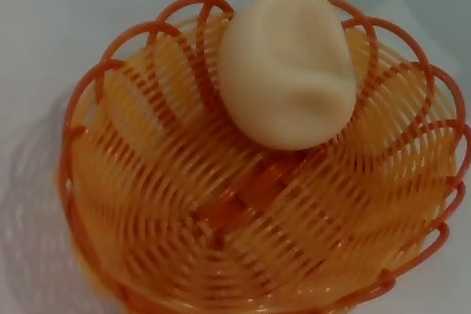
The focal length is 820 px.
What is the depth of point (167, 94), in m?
0.30
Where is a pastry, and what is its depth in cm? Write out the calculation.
Position in the image: (286, 69)
Opposite edges: (219, 89), (349, 53)
Size in pixels = sqrt((349 - 219)^2 + (89 - 53)^2) = 135 px
Actual size: about 5.3 cm
Depth = focal length * actual size / size in pixels = 820 * 5.3 / 135 = 32.2 cm
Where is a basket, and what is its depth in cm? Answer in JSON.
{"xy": [195, 224], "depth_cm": 28.5}
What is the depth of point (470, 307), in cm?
32.0
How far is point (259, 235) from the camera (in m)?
0.29
